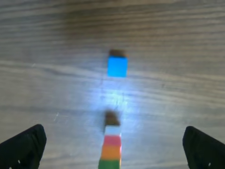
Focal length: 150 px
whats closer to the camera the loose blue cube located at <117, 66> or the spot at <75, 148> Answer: The loose blue cube located at <117, 66>.
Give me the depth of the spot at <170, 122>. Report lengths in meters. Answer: 0.262 meters.
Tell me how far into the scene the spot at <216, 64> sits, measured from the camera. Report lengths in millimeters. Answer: 238 millimeters.
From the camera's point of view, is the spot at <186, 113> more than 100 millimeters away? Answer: Yes.
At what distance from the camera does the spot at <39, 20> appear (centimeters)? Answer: 22.6 centimeters.
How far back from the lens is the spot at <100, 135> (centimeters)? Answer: 26.8 centimeters.
